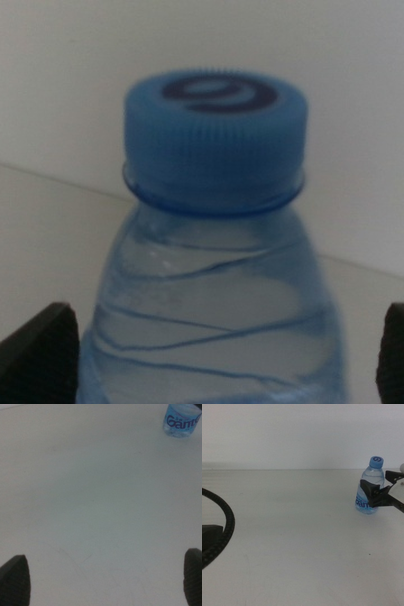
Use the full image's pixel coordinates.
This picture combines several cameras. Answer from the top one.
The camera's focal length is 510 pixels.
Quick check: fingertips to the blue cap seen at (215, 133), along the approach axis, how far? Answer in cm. That'd be 22.2 centimeters.
